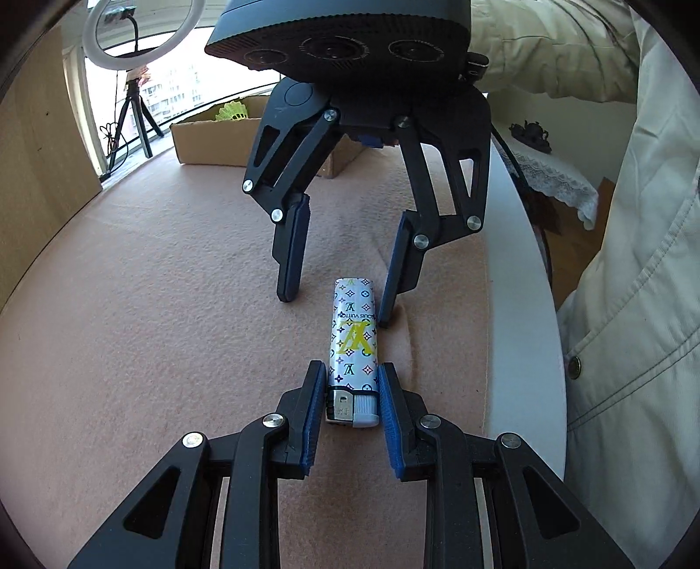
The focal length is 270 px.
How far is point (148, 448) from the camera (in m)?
0.092
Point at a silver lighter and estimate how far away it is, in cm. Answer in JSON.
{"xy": [353, 346], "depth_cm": 12.9}
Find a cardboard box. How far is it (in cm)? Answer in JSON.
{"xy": [215, 140], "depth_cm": 26.2}
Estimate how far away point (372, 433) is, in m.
0.111
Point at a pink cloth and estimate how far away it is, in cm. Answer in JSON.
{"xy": [153, 307], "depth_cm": 14.8}
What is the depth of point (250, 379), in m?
0.124
